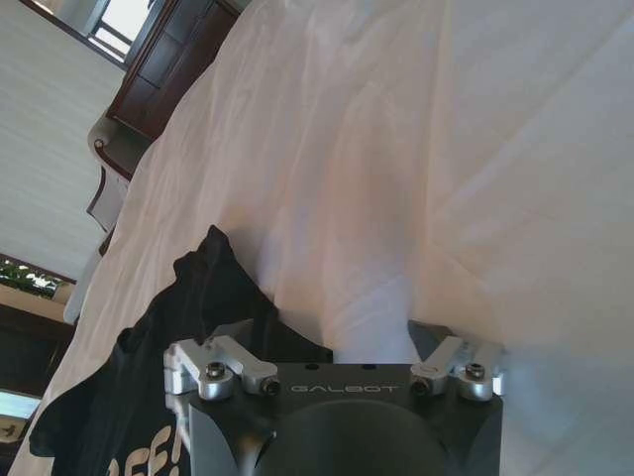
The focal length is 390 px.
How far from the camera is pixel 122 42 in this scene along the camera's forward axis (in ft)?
9.706

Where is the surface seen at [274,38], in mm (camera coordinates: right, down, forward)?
(-66, -360, 685)

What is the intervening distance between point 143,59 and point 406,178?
115.72 inches

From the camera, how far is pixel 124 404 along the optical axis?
418 millimetres

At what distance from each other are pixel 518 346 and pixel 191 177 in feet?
2.139

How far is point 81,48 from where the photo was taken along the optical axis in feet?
9.615

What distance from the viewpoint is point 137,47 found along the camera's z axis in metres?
2.951

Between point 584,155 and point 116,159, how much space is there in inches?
122.25

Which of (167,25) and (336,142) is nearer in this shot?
(336,142)

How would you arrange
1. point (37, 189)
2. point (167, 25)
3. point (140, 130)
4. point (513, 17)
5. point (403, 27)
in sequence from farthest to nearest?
1. point (37, 189)
2. point (140, 130)
3. point (167, 25)
4. point (403, 27)
5. point (513, 17)

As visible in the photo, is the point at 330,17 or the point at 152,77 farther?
the point at 152,77

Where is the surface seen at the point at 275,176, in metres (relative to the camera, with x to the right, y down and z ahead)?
(-0.039, -0.070, 0.419)

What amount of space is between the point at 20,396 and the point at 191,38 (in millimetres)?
3887

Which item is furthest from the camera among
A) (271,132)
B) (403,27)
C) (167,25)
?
(167,25)

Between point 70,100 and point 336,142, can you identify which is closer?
point 336,142

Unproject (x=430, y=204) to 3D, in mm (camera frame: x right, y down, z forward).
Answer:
(69, -21, 226)

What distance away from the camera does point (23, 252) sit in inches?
153.13

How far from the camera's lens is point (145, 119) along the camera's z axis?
2883 millimetres

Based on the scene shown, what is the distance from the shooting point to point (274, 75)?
575 millimetres

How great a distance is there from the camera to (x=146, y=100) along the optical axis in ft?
9.206

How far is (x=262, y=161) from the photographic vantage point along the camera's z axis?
1.528 ft

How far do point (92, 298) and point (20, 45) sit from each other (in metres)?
3.017

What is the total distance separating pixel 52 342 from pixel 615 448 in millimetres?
5369
